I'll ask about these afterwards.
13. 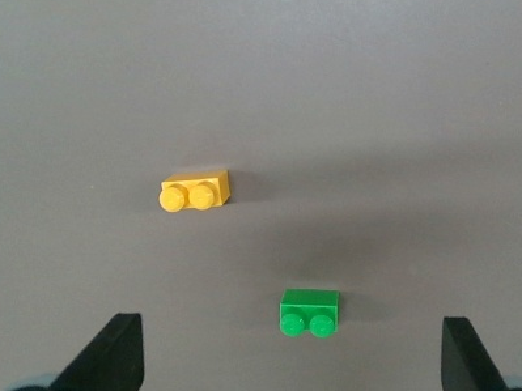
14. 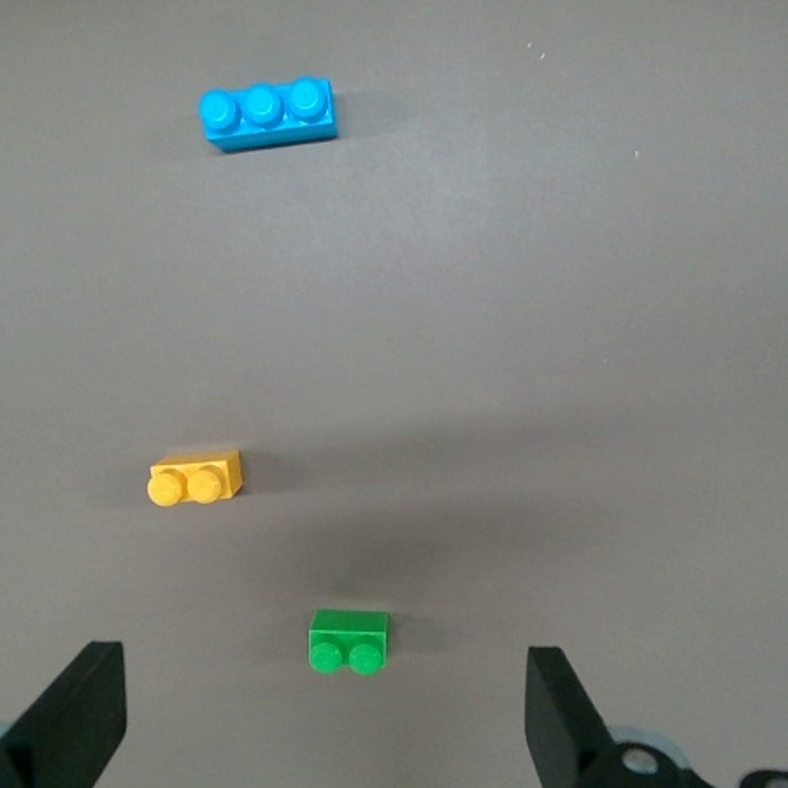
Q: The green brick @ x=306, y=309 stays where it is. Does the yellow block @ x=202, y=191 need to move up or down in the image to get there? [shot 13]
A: down
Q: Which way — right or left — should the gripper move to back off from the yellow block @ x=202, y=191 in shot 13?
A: right
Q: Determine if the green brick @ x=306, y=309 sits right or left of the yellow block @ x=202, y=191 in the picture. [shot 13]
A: right
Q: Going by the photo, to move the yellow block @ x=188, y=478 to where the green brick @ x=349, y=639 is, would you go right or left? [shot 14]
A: right
